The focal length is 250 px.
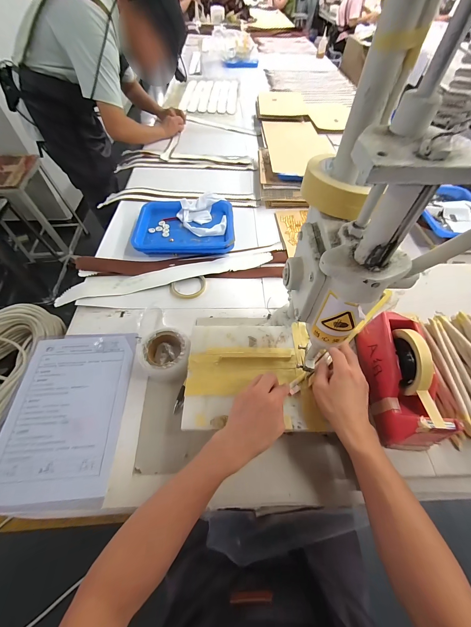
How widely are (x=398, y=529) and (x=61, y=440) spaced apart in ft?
1.722

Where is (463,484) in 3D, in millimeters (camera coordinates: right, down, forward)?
(383, 288, 419)

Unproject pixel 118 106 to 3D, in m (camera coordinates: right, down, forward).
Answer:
(-0.428, -0.755, 0.909)

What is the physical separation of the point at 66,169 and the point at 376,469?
144.5 cm

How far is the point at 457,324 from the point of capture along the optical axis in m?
0.453

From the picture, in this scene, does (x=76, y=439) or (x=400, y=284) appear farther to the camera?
(x=76, y=439)

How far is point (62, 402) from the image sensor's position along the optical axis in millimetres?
468

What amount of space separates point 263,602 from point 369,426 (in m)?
0.323

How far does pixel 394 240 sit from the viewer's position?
0.213 metres

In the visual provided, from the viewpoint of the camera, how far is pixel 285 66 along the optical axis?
199.7 cm

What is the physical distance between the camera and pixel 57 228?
1.403 m

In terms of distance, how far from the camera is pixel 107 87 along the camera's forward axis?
862 mm

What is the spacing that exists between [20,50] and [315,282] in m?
1.291

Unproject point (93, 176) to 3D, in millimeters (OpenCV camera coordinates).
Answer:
(-665, -643, 1167)

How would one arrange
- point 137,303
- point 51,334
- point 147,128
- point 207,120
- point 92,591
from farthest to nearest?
point 207,120, point 147,128, point 51,334, point 137,303, point 92,591

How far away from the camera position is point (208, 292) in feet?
2.103

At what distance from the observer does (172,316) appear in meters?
0.586

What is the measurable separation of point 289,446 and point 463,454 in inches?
10.36

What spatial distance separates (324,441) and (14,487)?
51.3cm

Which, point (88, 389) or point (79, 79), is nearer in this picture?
point (88, 389)

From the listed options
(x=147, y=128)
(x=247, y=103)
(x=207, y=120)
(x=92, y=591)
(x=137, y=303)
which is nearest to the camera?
(x=92, y=591)

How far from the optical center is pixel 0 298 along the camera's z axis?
141.6 centimetres

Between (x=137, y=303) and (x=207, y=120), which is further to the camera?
(x=207, y=120)
